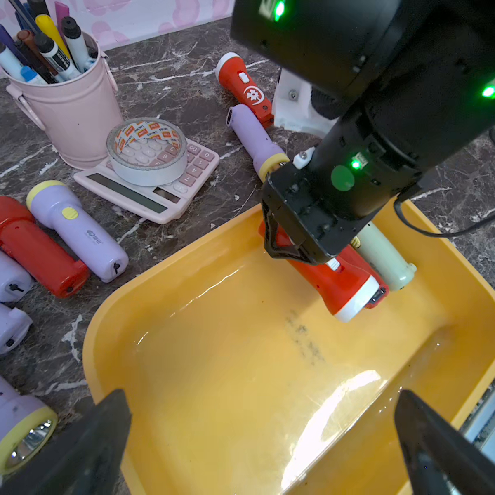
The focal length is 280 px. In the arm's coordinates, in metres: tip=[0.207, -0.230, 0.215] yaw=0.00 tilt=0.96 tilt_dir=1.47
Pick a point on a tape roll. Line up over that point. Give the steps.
Tape roll: pixel (148, 151)
Where the gripper would land: (233, 402)
Offset right in the image ≈ -0.124 m
Offset up in the image ≈ 0.272 m
Image right, in the arm's axes = (cos(yaw), sin(yaw)) = (cos(0.00), sin(0.00)) = (1.000, 0.000)
Image up, in the arm's axes = (-sin(yaw), cos(yaw)) = (0.000, 1.000)
Move = offset right × image right + offset up × image up = -0.124 × (1.000, 0.000) + 0.272 × (0.000, 1.000) = (-0.124, 0.272) m
New position = tip + move = (0.207, -0.230) + (-0.124, 0.272) = (0.083, 0.042) m
Length of the move = √((-0.124)² + 0.272²) = 0.299 m
Already lined up (within 0.02 m)? 0.299 ≥ 0.02, so no
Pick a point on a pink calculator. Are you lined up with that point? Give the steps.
Pink calculator: pixel (148, 197)
Where the gripper would land: (233, 402)
Offset right in the image ≈ -0.109 m
Offset up in the image ≈ 0.199 m
Image right, in the arm's axes = (cos(yaw), sin(yaw)) = (cos(0.00), sin(0.00)) = (1.000, 0.000)
Image up, in the arm's axes = (-sin(yaw), cos(yaw)) = (0.000, 1.000)
Move = offset right × image right + offset up × image up = -0.109 × (1.000, 0.000) + 0.199 × (0.000, 1.000) = (-0.109, 0.199) m
New position = tip + move = (0.207, -0.230) + (-0.109, 0.199) = (0.098, -0.031) m
Length of the move = √((-0.109)² + 0.199²) = 0.227 m
Lined up (within 0.02 m)? 0.227 ≥ 0.02, so no
